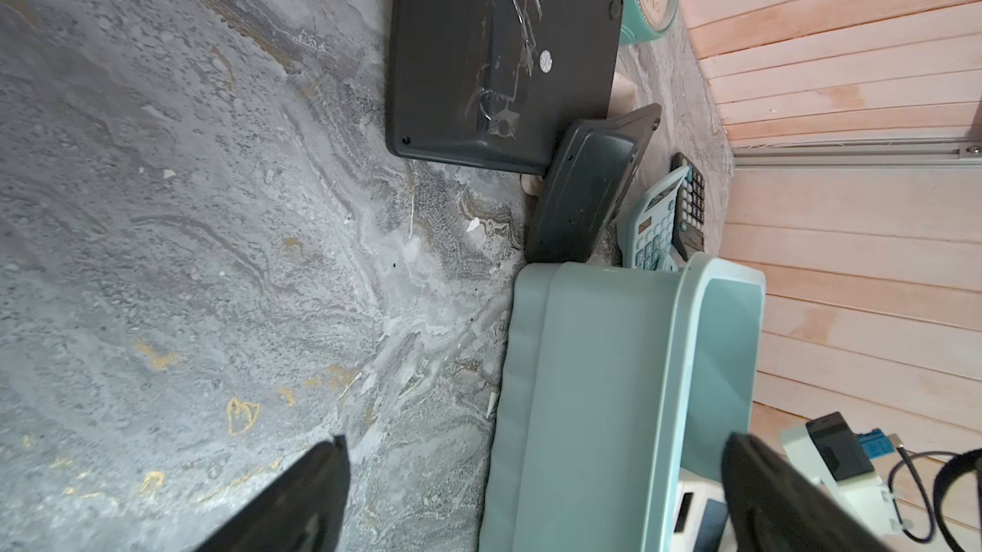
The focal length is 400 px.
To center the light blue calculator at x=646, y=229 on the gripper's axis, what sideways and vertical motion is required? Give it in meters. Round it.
Right 0.12 m / down 0.11 m.
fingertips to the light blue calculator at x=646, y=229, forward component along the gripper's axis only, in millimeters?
321 mm.
